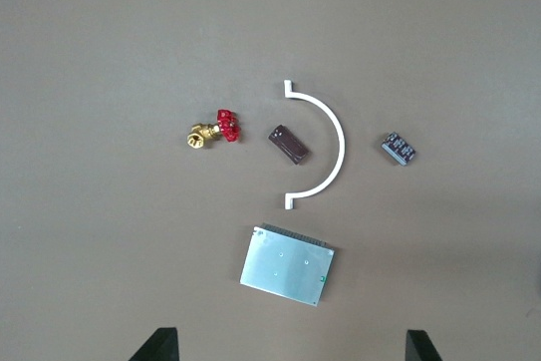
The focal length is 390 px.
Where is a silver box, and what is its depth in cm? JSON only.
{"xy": [287, 264], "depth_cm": 61.1}
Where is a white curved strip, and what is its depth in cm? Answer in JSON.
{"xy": [289, 93], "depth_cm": 58.5}
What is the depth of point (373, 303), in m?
0.653
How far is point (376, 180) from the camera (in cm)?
61.8
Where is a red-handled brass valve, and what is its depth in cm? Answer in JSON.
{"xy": [227, 128], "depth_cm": 57.4}
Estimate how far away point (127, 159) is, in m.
0.634
